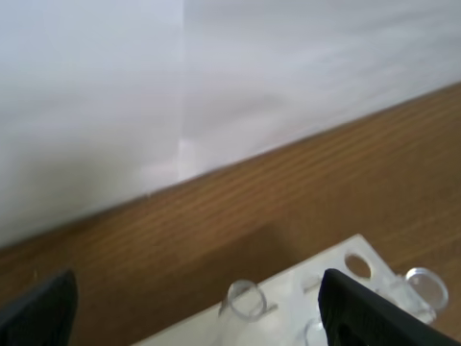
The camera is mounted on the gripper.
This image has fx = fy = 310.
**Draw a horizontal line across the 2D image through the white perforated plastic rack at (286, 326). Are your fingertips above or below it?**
above

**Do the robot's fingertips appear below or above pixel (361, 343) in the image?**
above

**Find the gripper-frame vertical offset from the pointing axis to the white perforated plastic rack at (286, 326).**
down by 6.1 centimetres

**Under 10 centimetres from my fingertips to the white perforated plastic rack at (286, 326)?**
yep

